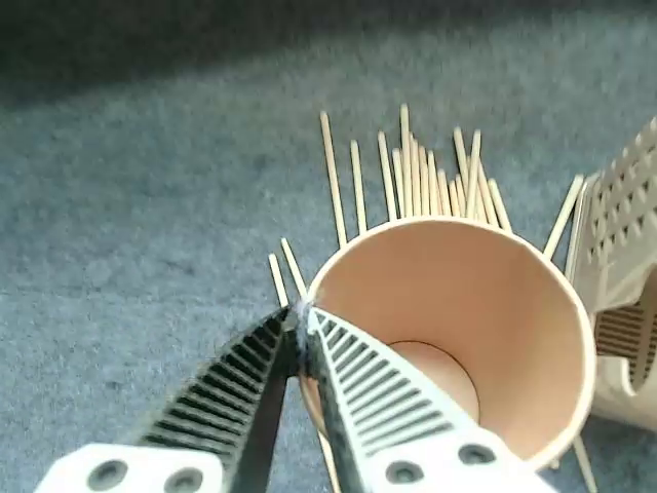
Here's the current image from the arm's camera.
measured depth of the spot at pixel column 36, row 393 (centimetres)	37
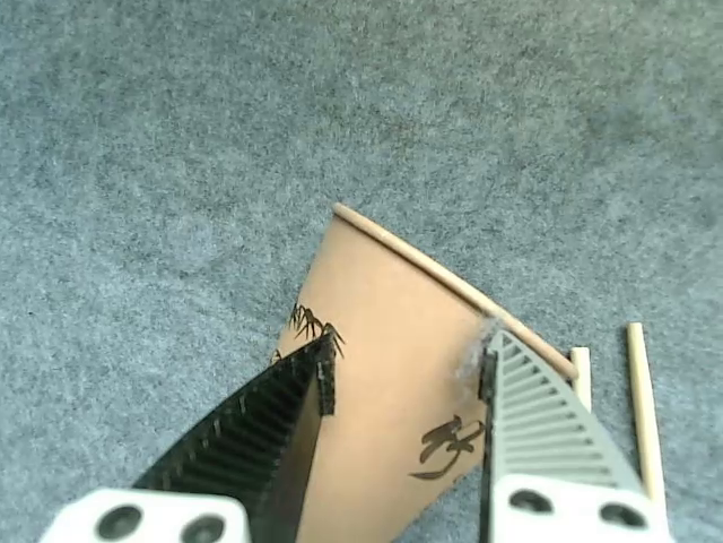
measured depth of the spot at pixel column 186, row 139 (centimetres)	20
